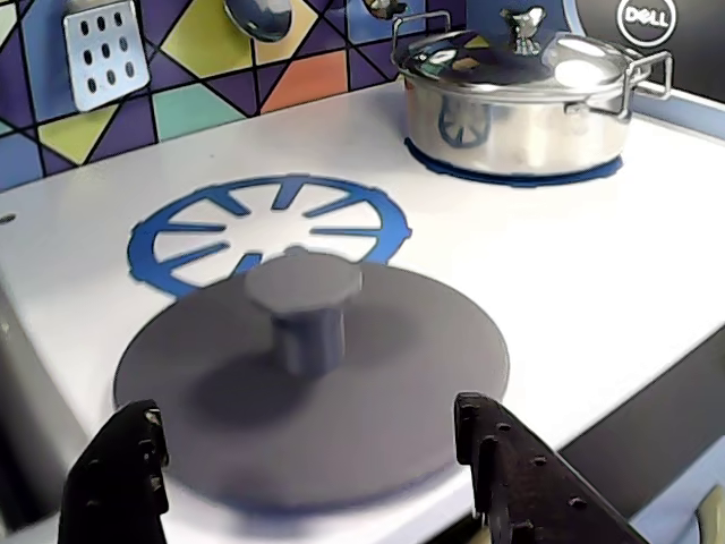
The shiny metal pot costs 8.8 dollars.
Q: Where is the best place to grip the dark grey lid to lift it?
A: By the knob on top
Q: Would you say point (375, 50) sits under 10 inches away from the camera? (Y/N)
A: N
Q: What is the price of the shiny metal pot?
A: 8.8 dollars
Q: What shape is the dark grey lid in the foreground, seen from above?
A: It is round, like a flat disk.
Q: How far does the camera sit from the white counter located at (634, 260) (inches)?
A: 9.1 inches
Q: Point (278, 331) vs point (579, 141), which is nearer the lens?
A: point (278, 331)
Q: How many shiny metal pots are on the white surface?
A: There is one shiny metal pot.
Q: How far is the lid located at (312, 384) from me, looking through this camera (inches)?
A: 6.7 inches
